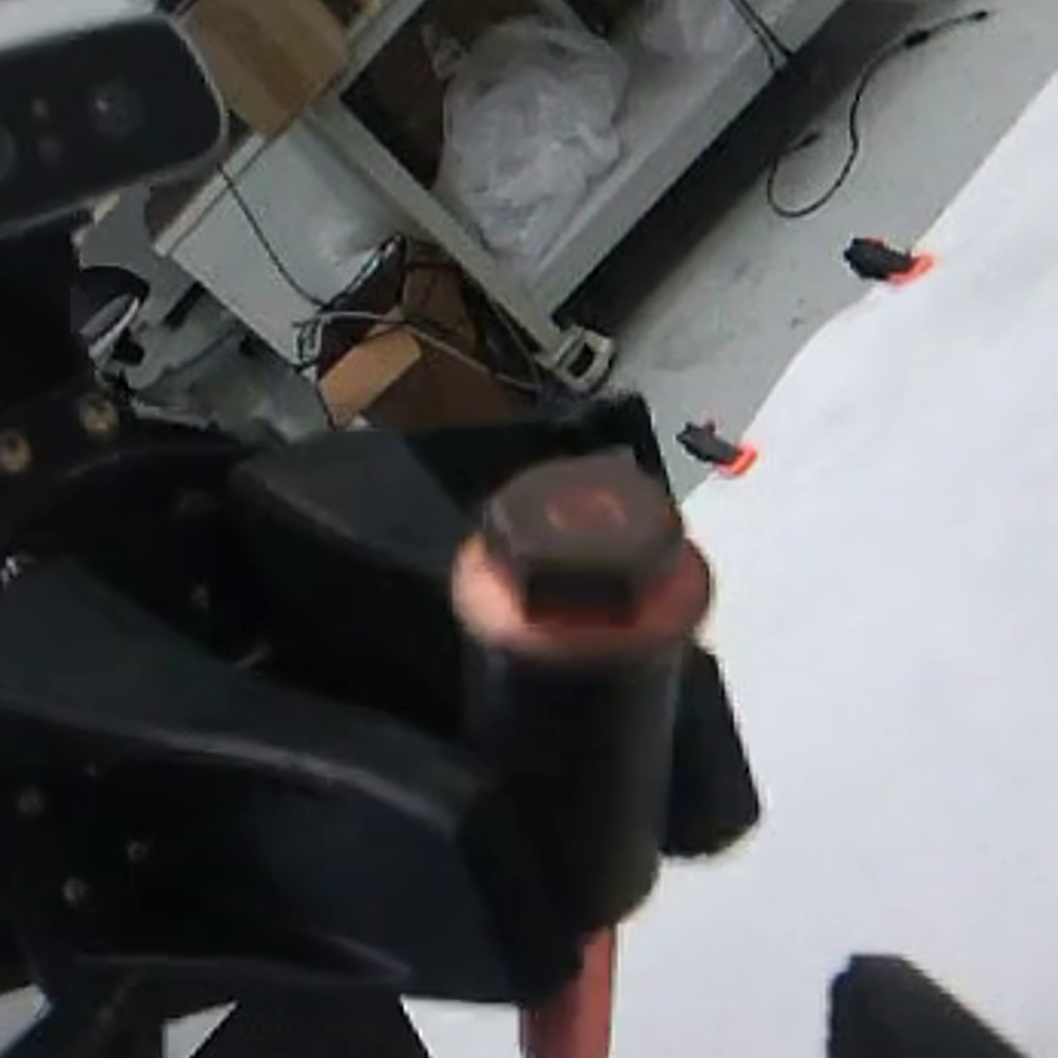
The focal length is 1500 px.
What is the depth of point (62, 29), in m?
0.154
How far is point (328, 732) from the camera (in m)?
0.122
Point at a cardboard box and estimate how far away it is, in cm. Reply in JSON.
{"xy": [255, 16], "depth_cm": 211.8}
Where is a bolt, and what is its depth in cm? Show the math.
Location: (579, 530)
Opposite edges: (513, 577), (669, 499)
Apparent size = √((669 − 513)² + (577 − 499)²) = 174 px
Physical size ≈ 1.3 cm
Distance = focal length × physical size ÷ apparent size = 1500 × 1.3 ÷ 174 = 11.2 cm
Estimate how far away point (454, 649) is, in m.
0.130
